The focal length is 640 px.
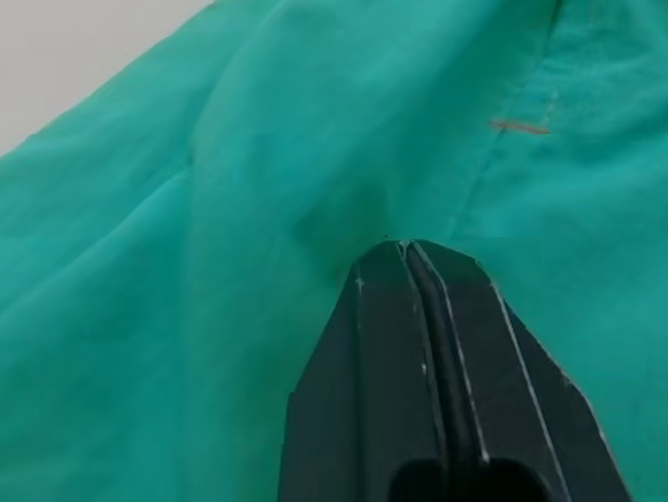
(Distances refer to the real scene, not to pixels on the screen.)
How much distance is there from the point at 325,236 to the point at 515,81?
0.055m

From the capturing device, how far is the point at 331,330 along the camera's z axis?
73mm

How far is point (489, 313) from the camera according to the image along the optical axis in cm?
7.1

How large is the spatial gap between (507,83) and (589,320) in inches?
1.99

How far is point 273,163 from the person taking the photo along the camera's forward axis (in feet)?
0.318

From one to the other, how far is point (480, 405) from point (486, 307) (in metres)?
0.014

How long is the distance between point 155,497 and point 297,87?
0.209ft

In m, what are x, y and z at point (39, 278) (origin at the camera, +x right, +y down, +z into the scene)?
(-0.045, 0.004, 0.097)

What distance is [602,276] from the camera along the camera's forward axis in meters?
0.101

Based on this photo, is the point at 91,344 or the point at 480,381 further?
the point at 91,344

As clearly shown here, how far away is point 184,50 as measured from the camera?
0.115 m

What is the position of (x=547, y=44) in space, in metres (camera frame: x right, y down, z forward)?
(0.044, -0.043, 0.129)

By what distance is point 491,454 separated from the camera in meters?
0.058

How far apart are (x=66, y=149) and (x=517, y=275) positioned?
0.258ft

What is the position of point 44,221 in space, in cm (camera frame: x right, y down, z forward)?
(-4.7, -0.5, 10.2)

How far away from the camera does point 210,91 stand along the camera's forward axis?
0.358ft

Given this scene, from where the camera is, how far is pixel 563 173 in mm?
112

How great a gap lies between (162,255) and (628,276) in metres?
0.072

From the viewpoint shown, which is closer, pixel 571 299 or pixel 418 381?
pixel 418 381

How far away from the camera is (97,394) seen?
3.51 inches

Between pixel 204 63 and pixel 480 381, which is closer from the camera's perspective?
pixel 480 381
